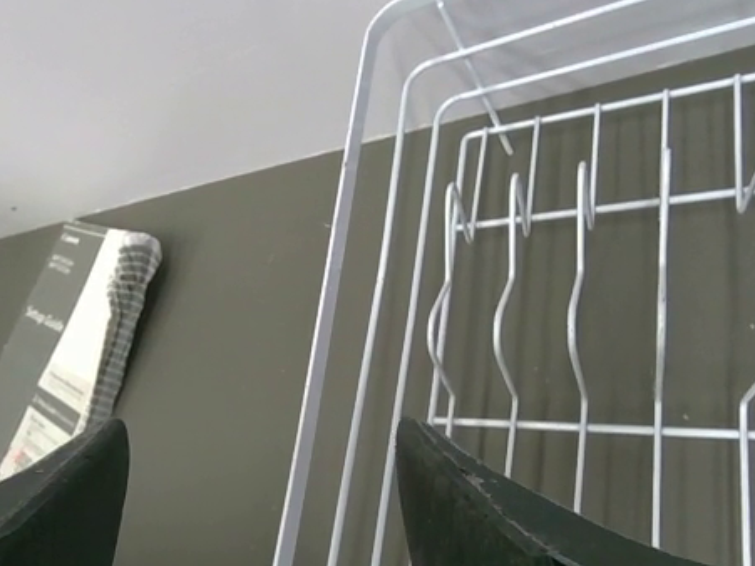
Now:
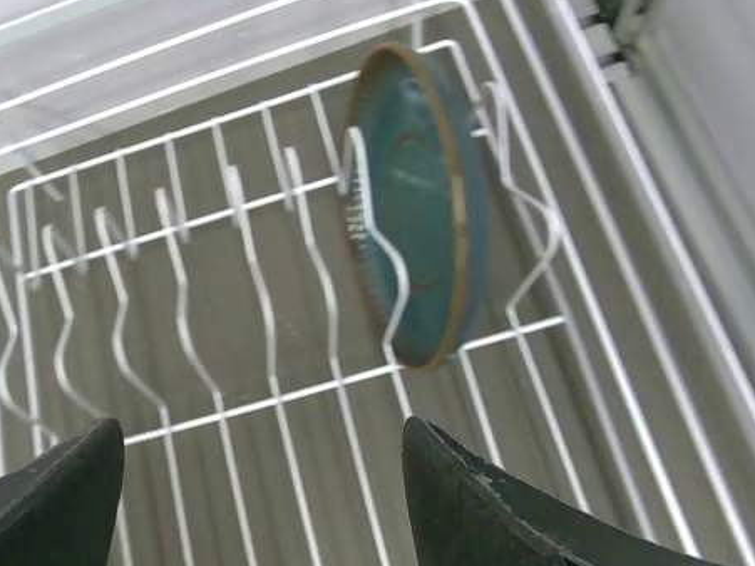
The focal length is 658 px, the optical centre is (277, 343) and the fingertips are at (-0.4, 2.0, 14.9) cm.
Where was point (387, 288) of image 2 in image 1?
out of view
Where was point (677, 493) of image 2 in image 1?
out of view
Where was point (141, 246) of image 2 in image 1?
[598, 217]
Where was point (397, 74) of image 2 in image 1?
out of view
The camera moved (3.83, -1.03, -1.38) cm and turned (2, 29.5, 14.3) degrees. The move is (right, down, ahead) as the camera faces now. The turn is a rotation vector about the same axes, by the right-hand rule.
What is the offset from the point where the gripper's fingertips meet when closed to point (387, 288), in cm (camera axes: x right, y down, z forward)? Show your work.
In image 1: out of view, so can't triangulate
Depth ≈ 32.8 cm
Right of the camera = (x - centre x) · depth / focal length = (387 - 277) · 32.8 / 658 = 5.5 cm
Down from the camera = (y - centre y) · depth / focal length = (288 - 343) · 32.8 / 658 = -2.7 cm
Offset = (right, down, depth) - fingertips = (5.5, -2.7, 32.8) - (-0.4, 2.0, 14.9) = (5.9, -4.7, 17.9) cm
Between the fingers? no
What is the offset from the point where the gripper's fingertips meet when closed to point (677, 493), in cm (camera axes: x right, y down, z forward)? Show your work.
In image 1: out of view, so can't triangulate
Depth ≈ 29.1 cm
Right of the camera ≈ 17.9 cm
Down from the camera ≈ 6.7 cm
Offset = (right, down, depth) - fingertips = (17.9, 6.7, 29.1) - (-0.4, 2.0, 14.9) = (18.3, 4.7, 14.2) cm
Between the fingers? no
